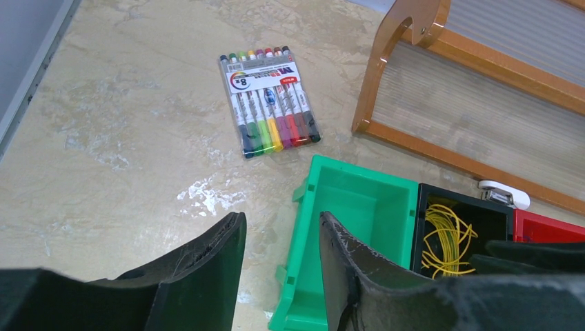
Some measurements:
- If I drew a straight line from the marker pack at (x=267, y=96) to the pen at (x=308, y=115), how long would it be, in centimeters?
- About 5.8 cm
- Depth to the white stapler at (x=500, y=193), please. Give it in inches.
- About 16.1 in
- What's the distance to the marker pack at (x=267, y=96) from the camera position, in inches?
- About 15.0 in
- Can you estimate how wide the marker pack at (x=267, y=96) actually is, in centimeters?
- About 9.6 cm
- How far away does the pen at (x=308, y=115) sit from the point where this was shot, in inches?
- About 15.2 in
